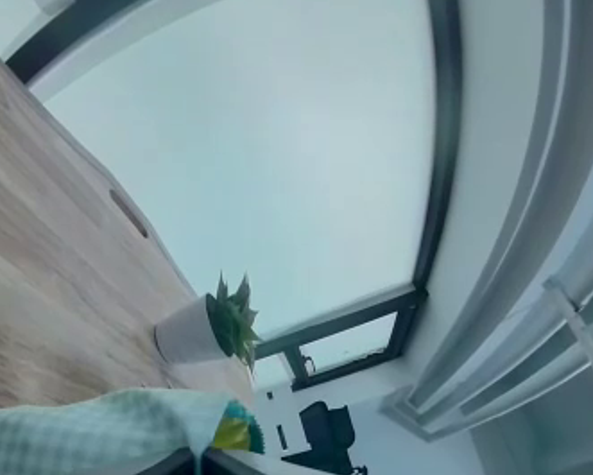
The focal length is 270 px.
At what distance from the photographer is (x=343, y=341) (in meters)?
1.933

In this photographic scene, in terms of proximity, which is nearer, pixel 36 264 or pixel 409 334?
pixel 36 264

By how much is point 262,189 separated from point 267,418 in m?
1.069

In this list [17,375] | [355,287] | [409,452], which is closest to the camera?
[17,375]

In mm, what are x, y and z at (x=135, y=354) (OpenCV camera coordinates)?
(-196, 140, 273)

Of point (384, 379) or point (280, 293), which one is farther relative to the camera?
point (384, 379)

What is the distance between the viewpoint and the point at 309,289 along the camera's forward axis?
1.445m

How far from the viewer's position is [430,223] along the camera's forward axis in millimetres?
1360

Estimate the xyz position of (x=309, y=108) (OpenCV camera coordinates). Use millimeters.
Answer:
(53, -393, 876)

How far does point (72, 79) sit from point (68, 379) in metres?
0.772

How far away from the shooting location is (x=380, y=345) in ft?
7.104

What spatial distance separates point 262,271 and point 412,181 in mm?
742

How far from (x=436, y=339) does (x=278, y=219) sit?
1.306m

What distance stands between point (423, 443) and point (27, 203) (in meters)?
3.572

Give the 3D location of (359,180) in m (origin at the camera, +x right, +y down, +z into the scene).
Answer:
(0.237, -0.217, 1.114)

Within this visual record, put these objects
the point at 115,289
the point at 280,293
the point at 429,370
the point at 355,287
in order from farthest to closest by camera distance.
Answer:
the point at 429,370 > the point at 355,287 > the point at 280,293 > the point at 115,289

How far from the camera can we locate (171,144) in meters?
0.770

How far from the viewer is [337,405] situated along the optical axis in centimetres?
209.0

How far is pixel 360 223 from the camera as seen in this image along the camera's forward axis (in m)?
1.264

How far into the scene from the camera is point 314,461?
1.584 meters

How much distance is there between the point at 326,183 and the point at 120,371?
960mm

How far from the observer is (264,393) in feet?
4.029

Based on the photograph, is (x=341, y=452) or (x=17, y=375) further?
(x=341, y=452)
